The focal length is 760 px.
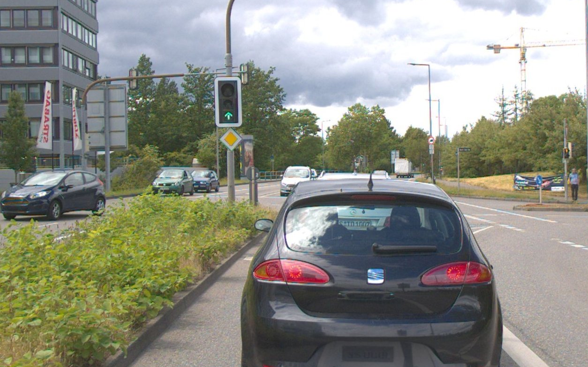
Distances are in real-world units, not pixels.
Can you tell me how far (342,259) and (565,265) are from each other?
8.89m

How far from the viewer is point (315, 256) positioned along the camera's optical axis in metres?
4.64

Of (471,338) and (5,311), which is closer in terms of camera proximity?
(471,338)

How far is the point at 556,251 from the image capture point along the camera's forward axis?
14706mm

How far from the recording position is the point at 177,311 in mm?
7766

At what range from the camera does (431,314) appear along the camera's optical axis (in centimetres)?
448

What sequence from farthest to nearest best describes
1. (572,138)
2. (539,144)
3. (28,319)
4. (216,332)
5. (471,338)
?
(539,144)
(572,138)
(216,332)
(28,319)
(471,338)

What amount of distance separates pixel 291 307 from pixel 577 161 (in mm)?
45492

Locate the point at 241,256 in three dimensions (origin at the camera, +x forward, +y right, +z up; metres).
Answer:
(13.22, -0.90, -1.20)

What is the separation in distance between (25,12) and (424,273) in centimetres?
7540

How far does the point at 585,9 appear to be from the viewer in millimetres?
30132

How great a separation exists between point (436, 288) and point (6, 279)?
4071 millimetres

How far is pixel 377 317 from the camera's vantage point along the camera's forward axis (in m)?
4.58

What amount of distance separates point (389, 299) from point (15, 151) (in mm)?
45790

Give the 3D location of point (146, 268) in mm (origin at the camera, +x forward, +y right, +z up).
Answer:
(7446, -1418, -788)

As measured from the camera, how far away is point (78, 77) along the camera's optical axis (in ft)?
259

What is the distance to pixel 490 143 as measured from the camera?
7829 centimetres

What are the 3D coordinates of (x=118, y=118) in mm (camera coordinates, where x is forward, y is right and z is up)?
(42495, -9650, 3442)

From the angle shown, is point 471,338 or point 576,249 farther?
point 576,249

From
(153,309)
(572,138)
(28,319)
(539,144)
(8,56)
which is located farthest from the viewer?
(8,56)

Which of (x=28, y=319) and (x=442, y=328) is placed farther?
(x=28, y=319)

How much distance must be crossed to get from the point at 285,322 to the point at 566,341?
3519 mm

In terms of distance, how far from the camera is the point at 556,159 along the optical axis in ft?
156
